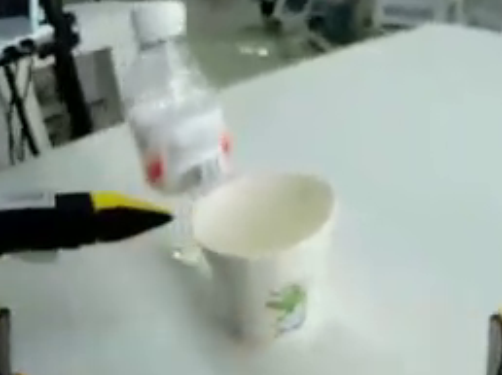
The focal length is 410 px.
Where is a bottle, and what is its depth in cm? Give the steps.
Pixel: (176, 123)
Endpoints: (134, 142), (221, 114)
Size in pixels = √((221 - 134)² + (142 - 114)²) = 91 px
Physical size ≈ 5.6 cm
Depth = focal length · physical size / size in pixels = 410 · 5.6 / 91 = 25.2 cm
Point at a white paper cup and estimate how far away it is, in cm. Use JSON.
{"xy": [263, 226], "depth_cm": 20.5}
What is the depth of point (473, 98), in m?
0.485
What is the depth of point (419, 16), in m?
2.481
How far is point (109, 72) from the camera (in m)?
1.910
